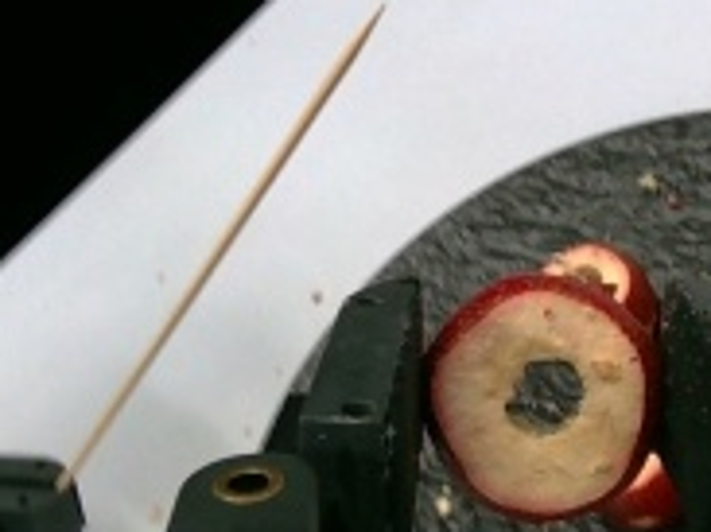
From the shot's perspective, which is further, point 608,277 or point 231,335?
point 231,335

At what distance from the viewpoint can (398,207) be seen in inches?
12.86

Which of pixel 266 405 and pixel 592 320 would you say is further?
pixel 266 405

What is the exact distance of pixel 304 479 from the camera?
0.232 ft

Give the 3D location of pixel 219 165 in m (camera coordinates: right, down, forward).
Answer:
(-0.067, -0.051, 0.444)

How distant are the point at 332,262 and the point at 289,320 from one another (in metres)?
0.028

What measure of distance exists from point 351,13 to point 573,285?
41.8cm

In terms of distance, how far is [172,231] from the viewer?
1.398ft

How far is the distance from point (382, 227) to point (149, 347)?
115mm

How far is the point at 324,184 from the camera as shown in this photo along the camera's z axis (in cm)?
37.0

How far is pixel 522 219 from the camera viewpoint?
0.251m

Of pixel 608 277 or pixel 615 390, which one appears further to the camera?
pixel 608 277

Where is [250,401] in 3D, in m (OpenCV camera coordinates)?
(-0.036, 0.048, 0.302)

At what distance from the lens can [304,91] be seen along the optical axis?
17.45 inches

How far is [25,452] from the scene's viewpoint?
37.0 centimetres

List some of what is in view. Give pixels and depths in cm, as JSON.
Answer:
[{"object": "round red fruit slice", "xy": [545, 398], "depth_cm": 21.3}]

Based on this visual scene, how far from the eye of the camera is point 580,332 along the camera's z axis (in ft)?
0.269
